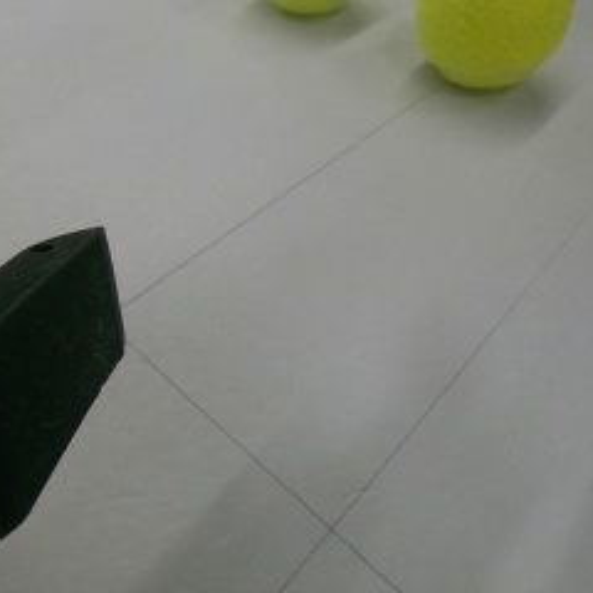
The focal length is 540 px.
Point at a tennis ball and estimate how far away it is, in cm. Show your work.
Position in the image: (490, 40)
Endpoints: (423, 44), (557, 44)
Apparent span = 557 − 423 = 134 px
Actual span ≈ 5.6 cm
Depth = focal length × actual span / apparent span = 540 × 5.6 / 134 = 22.6 cm
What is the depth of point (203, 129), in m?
0.226
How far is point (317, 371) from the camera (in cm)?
15.4
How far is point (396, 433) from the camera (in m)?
0.143
